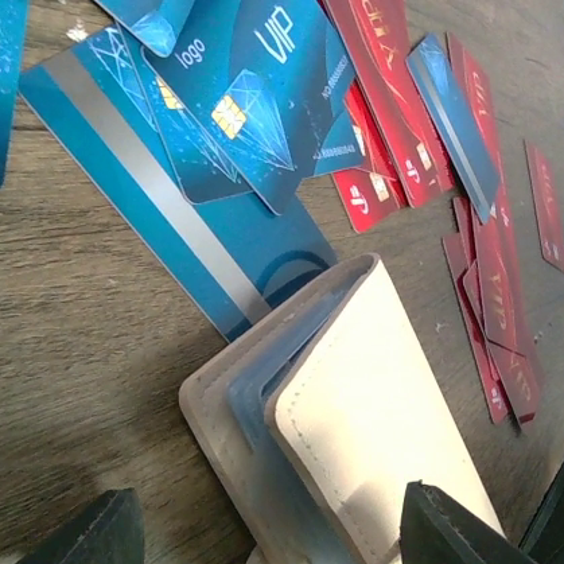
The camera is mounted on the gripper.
A list of the two items meant to run from right to left was accidentally written left to right. Which item heads that mistaken list, the blue card @ 442,93 or the red card @ 552,241?
Answer: the blue card
Would a small pan to the left move the red card @ 552,241 closer to the edge of the picture?
Answer: yes
With scissors working down from the picture's top, which of the blue card @ 442,93 or the red card @ 552,241 do they reach first?
Answer: the blue card
